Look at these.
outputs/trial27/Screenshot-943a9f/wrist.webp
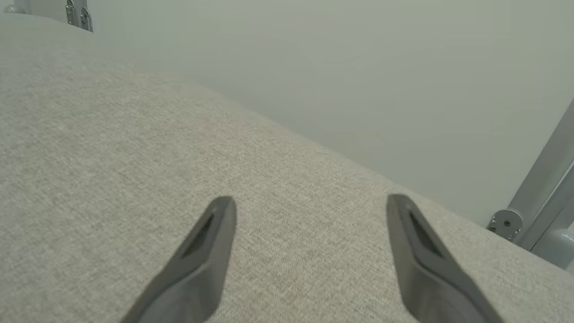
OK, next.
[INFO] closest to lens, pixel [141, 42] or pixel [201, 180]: Pixel [201, 180]
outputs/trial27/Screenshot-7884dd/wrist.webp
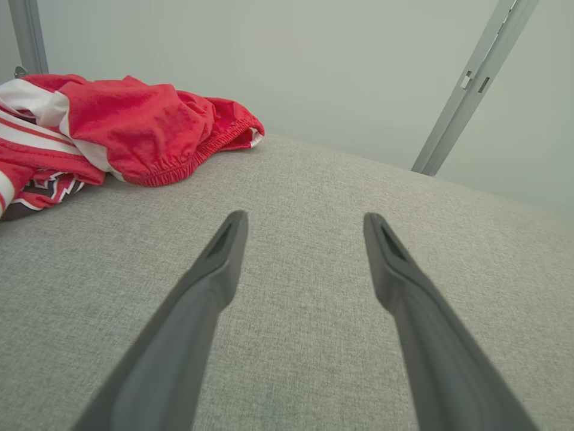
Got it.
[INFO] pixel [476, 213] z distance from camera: 37.3 centimeters
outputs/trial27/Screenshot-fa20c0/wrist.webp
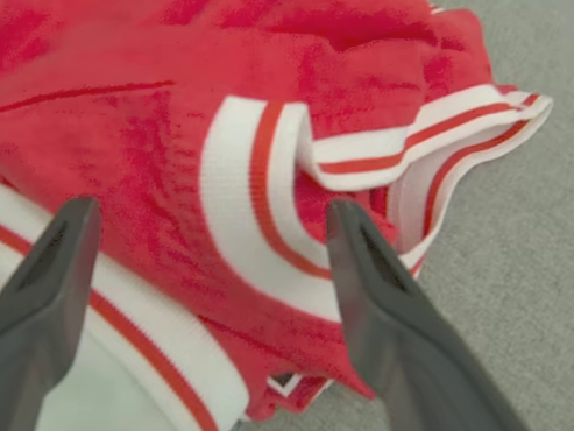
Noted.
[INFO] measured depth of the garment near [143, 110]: 10.6 centimeters
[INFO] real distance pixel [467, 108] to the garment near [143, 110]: 12.9 centimeters
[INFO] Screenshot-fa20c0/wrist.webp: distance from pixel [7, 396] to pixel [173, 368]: 5.9 centimeters
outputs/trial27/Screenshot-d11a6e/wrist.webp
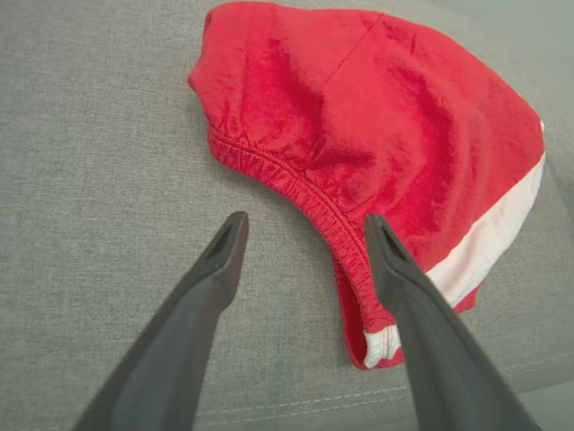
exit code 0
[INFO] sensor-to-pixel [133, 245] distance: 15.8 centimeters
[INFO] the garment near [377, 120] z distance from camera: 16.2 centimeters
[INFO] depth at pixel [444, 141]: 17.0 centimeters
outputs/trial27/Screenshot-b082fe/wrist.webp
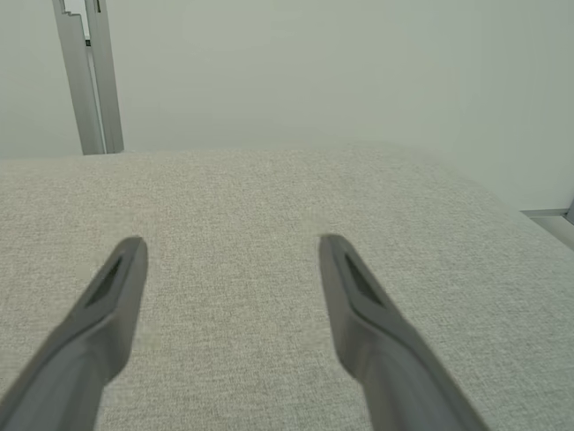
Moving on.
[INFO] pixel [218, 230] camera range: 32.7 centimeters
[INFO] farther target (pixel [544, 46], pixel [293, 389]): Pixel [544, 46]
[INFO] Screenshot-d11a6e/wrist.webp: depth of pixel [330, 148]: 15.7 centimeters
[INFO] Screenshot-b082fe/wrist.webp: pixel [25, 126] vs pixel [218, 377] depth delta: 45.2 centimeters
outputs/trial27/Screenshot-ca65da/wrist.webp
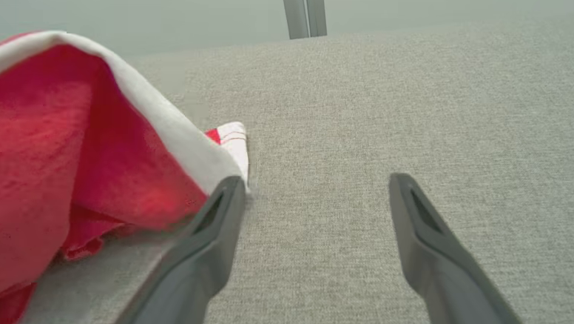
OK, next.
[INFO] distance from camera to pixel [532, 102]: 24.1 centimeters
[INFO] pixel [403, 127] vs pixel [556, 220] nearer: Pixel [556, 220]
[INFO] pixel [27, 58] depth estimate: 15.0 centimeters
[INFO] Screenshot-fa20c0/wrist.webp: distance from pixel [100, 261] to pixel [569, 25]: 27.4 centimeters
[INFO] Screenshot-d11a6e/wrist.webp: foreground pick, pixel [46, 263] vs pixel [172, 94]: Pixel [46, 263]
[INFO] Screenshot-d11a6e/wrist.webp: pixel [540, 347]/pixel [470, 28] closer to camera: Pixel [540, 347]
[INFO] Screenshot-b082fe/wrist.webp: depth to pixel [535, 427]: 22.4 centimeters
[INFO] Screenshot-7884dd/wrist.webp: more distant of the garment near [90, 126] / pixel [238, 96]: Pixel [238, 96]
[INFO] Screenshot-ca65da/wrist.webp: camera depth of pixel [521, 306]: 14.5 centimeters
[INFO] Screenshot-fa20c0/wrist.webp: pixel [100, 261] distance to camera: 12.6 centimeters
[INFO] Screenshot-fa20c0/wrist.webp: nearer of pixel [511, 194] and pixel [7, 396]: Pixel [7, 396]
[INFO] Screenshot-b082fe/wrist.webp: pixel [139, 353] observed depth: 22.3 centimeters
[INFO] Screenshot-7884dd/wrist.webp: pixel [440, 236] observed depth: 30.9 centimeters
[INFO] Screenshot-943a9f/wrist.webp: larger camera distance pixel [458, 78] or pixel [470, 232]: Pixel [458, 78]
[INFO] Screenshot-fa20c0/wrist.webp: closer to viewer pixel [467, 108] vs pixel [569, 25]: Pixel [467, 108]
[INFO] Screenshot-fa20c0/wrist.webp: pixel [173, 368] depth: 12.4 centimeters
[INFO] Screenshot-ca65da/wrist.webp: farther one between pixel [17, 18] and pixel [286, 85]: Pixel [17, 18]
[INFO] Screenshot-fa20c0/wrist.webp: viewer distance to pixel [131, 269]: 12.1 centimeters
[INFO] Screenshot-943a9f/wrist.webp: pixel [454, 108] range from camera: 47.7 centimeters
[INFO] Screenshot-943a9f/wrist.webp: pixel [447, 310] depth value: 7.0 centimeters
